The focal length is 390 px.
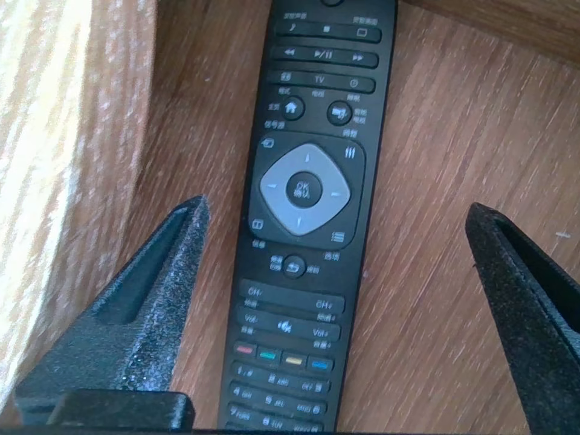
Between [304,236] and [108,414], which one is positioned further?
[304,236]

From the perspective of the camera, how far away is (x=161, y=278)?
0.091m

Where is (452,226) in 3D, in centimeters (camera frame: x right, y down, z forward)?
(6.5, 0.4, 15.4)

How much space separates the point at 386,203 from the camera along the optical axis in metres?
0.159

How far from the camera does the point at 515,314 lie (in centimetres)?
8.8

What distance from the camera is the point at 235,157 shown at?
0.567ft

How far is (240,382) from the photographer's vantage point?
0.518 ft

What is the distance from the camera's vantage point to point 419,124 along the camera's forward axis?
15.4cm

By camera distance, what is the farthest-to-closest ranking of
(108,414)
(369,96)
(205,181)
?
(205,181)
(369,96)
(108,414)

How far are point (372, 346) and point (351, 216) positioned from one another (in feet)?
0.192

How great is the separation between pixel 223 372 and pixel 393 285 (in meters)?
0.078

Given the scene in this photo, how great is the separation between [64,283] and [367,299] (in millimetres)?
114

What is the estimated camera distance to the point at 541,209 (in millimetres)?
146

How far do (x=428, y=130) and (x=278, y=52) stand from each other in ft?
0.216

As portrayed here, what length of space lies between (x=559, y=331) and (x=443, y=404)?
104mm

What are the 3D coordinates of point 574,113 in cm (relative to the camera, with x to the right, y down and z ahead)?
(10.7, -3.9, 14.2)

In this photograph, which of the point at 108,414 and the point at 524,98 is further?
the point at 524,98

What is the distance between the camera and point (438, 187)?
0.505 feet

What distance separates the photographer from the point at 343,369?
0.148 m

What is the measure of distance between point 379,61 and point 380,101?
14 mm

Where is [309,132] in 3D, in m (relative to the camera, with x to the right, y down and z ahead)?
(0.007, -0.032, 0.147)

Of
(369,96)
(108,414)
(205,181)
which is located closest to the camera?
(108,414)
